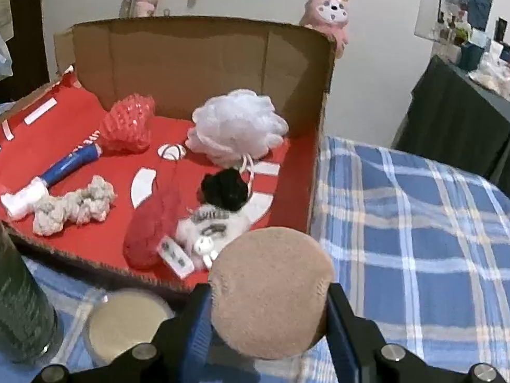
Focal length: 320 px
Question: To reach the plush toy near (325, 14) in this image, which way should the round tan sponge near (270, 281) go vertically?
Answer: up

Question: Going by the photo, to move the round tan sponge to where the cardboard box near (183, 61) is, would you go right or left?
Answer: left

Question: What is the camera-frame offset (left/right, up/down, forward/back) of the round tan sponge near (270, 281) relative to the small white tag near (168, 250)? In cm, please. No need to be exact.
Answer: right by 6 cm / down by 0 cm / back by 8 cm

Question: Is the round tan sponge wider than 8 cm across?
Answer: no

